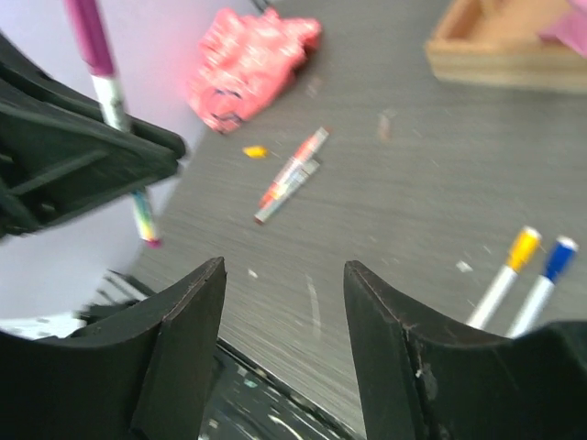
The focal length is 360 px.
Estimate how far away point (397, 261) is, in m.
0.400
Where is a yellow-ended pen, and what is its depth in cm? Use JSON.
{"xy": [506, 273], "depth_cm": 32.6}
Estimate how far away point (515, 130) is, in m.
0.382
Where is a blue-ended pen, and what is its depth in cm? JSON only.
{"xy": [543, 275], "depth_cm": 31.4}
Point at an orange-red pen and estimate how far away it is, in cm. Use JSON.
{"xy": [304, 150], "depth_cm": 55.7}
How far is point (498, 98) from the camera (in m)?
0.409
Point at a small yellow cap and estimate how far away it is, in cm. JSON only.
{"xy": [255, 151], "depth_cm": 61.8}
